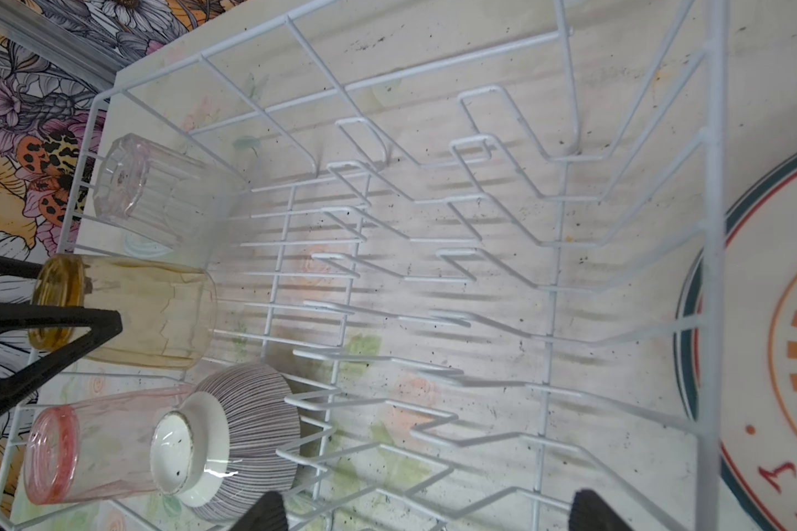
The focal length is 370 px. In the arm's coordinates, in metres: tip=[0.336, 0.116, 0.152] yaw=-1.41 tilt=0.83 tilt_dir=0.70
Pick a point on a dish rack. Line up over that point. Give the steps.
Dish rack: at (561, 425)
Where the gripper would land: (536, 444)
Offset right in the picture ≈ 0.010 m
Offset up in the picture ≈ 0.008 m
Picture right, in the arm's axes = (cos(yaw), sin(yaw)) = (cos(-1.41), sin(-1.41)) = (0.160, -0.987)
Picture up, in the arm's axes = (-sin(yaw), cos(yaw)) = (0.987, 0.160)
Move = offset right * picture right + offset up * picture up = 0.010 * (0.160, -0.987) + 0.008 * (0.987, 0.160) = (0.009, -0.009) m
New position = tip + move = (0.336, 0.116) + (0.009, -0.009) = (0.345, 0.107) m
Length of the move = sqrt(0.009^2 + (-0.009)^2) = 0.013 m
Already lined up (within 0.02 m)? 0.013 < 0.02, so yes
